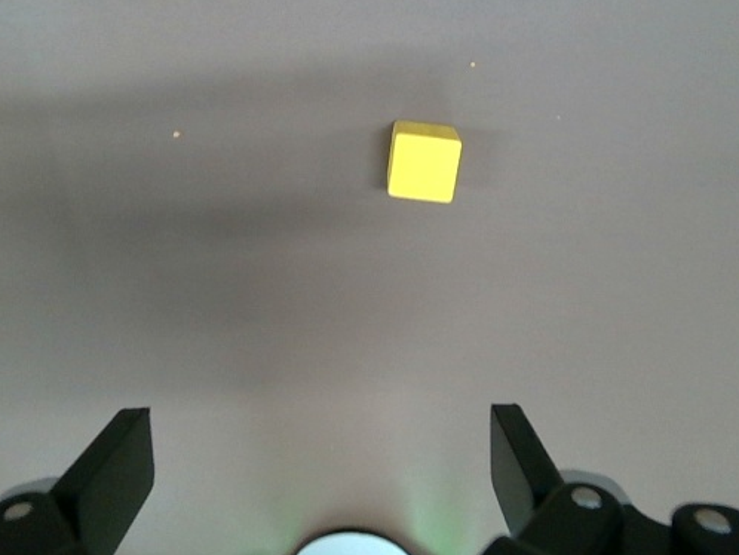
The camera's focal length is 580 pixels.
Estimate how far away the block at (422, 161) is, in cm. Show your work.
Actual span ≈ 5.3 cm
Endpoints: (387, 157), (458, 166)
Span in pixels = √((458 − 387)² + (166 − 157)²) = 72 px
Depth = focal length × actual span / span in pixels = 580 × 5.3 / 72 = 42.7 cm
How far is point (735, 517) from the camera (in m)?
0.095
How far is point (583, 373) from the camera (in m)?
0.547
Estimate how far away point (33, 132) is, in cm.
48.2
